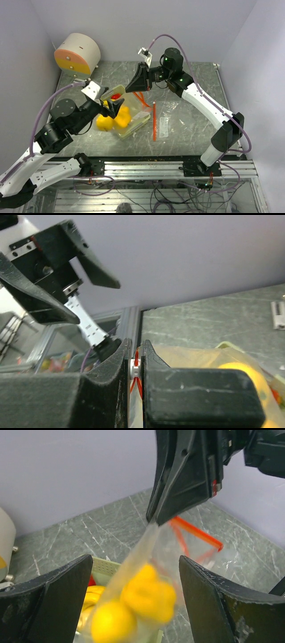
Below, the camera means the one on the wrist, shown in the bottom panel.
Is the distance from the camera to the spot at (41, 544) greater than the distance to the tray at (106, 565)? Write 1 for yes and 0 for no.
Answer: 1
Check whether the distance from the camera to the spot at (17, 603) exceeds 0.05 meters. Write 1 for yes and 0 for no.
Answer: 1
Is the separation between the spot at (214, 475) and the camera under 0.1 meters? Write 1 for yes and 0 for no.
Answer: 0
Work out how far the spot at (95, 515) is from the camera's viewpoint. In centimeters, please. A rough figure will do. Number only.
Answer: 79
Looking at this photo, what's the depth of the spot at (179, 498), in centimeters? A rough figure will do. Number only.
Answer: 20
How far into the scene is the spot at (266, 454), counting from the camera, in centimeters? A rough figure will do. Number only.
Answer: 22
